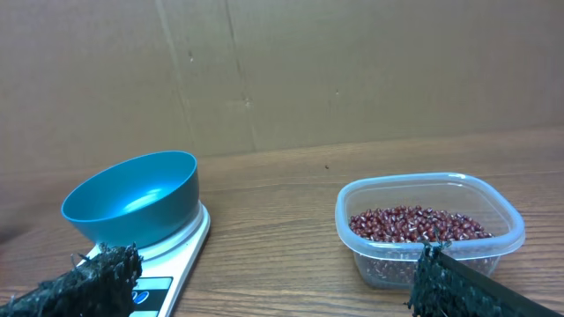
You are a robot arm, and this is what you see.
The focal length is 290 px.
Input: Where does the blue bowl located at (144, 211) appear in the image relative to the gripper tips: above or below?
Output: above
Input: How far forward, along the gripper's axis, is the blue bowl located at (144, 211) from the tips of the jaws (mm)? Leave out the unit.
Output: 183
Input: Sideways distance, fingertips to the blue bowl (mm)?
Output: left by 148
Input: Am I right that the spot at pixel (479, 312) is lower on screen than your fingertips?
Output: yes
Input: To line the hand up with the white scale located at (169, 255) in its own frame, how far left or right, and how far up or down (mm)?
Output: left by 136, down by 183
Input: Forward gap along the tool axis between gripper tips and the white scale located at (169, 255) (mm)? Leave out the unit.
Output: 194
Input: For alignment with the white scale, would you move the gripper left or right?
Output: left
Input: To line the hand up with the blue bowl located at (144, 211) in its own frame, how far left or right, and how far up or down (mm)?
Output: left by 148, down by 110
